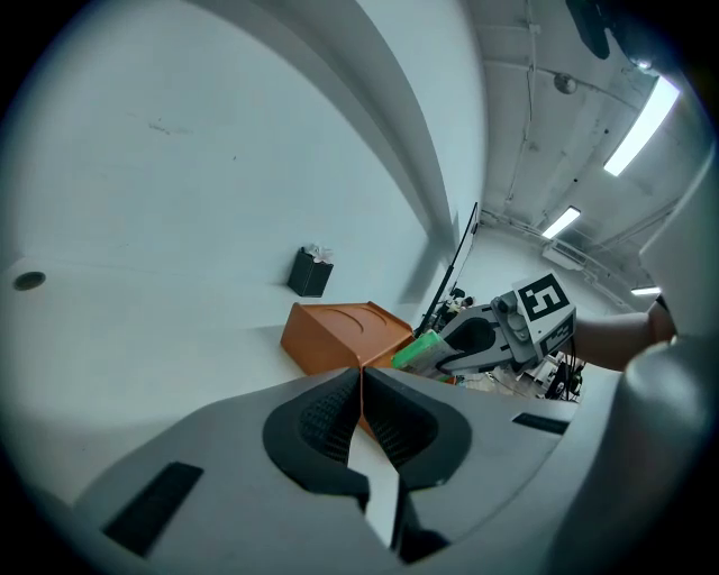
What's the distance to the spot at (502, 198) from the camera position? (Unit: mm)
About 2961 millimetres.

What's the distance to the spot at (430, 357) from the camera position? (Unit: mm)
About 214 millimetres.

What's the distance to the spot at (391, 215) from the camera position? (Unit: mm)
About 946 millimetres.

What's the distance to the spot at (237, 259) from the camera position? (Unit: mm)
About 419 millimetres.

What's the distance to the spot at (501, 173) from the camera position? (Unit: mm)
About 2328 millimetres.

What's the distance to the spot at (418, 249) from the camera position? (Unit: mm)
About 1550 millimetres.

